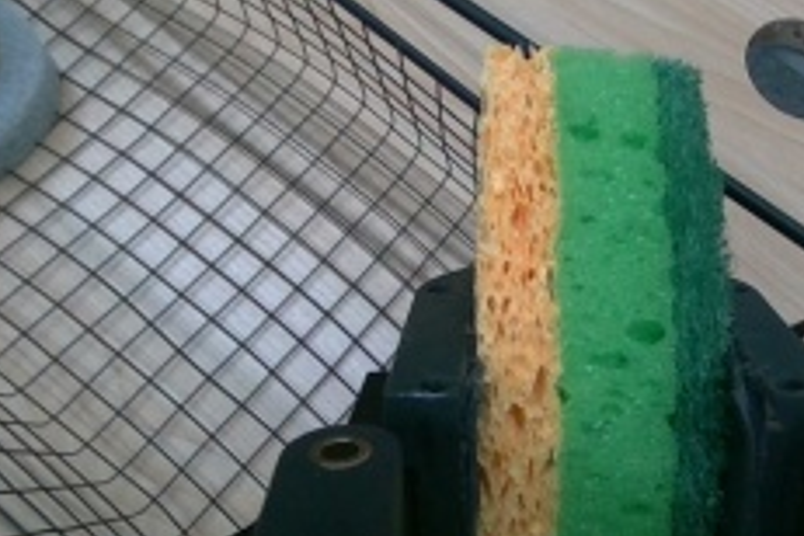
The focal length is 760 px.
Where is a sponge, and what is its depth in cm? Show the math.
Pixel: (603, 266)
Endpoints: (486, 371), (723, 377)
Size in pixels = sqrt((723 - 486)^2 + (377 - 371)^2) = 237 px
Real size: about 2.5 cm
Depth = focal length * real size / size in pixels = 760 * 2.5 / 237 = 8.0 cm
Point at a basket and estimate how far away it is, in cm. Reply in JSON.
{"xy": [71, 342], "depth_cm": 23.2}
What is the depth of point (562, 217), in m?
0.082
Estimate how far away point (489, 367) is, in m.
0.081
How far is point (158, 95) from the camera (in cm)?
26.5
